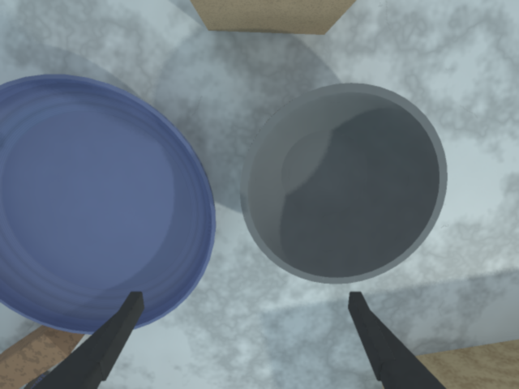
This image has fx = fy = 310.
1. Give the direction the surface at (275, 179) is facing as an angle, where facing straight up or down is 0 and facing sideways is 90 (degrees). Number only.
43
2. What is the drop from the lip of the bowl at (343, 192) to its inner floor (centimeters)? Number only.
4.1
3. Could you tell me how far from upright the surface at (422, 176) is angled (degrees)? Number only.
10
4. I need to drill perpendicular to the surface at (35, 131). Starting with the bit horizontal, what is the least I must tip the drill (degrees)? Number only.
89
